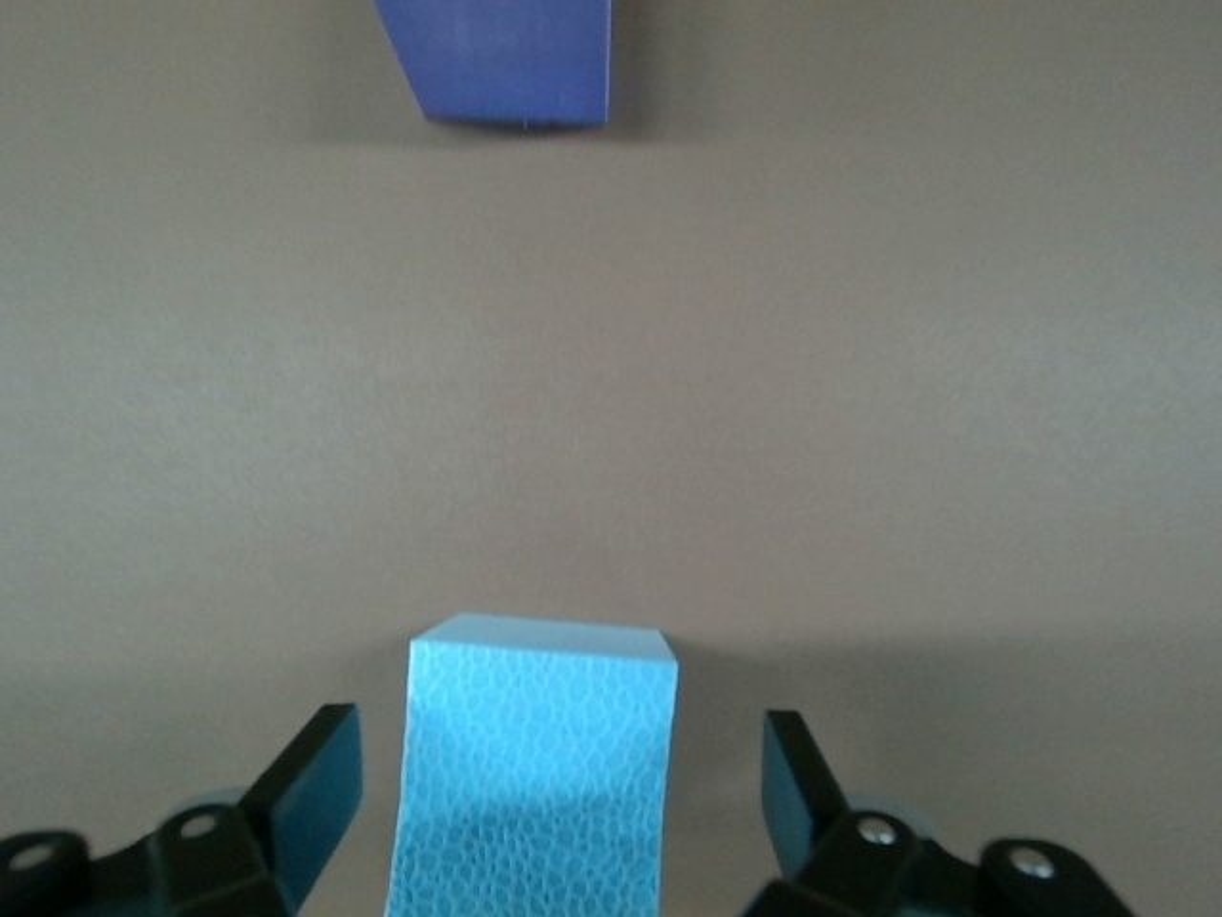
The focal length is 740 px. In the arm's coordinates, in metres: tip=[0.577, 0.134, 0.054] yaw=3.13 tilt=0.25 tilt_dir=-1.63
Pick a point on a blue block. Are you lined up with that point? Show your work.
Blue block: pixel (537, 755)
Spot straight below the gripper: (567, 730)
Gap right in the image ≈ -0.006 m
Gap up in the image ≈ -0.003 m
Image right, in the arm's axes = (cos(yaw), sin(yaw)) = (cos(3.13), sin(3.13)) = (-1.000, 0.012)
Image up, in the arm's axes = (-sin(yaw), cos(yaw)) = (-0.012, -1.000)
Move = gap right × image right + gap up × image up = -0.006 × (-1.000, 0.012) + (-0.003) × (-0.012, -1.000) = (0.006, 0.003) m
Goal = tip + move = (0.577, 0.134) + (0.006, 0.003) = (0.583, 0.137) m
Length of the move = √(0.006² + 0.003²) = 0.007 m
Lined up (within 0.02 m)? 0.007 < 0.02, so yes
